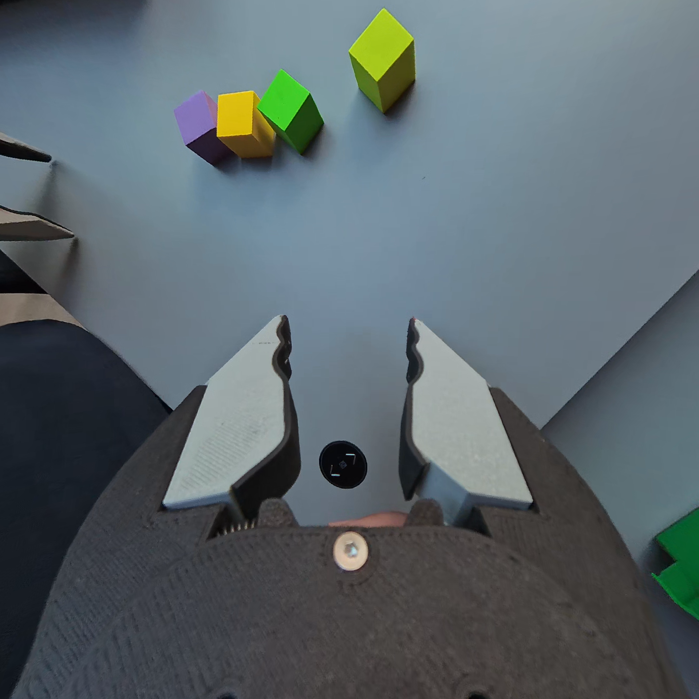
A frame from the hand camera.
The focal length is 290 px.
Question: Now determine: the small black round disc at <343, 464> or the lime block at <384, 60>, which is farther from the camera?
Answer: The small black round disc.

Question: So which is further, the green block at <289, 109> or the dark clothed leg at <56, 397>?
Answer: The dark clothed leg.

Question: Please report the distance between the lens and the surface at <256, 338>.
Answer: Approx. 4.5 in.

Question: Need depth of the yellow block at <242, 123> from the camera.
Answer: Approx. 7.1 in.

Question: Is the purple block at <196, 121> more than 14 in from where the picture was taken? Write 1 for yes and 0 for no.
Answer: 0

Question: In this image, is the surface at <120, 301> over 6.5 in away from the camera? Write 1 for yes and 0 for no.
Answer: 1

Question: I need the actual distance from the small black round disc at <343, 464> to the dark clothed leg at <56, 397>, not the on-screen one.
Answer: Approx. 8.2 in.

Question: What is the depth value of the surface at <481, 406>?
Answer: Approx. 3.3 in.

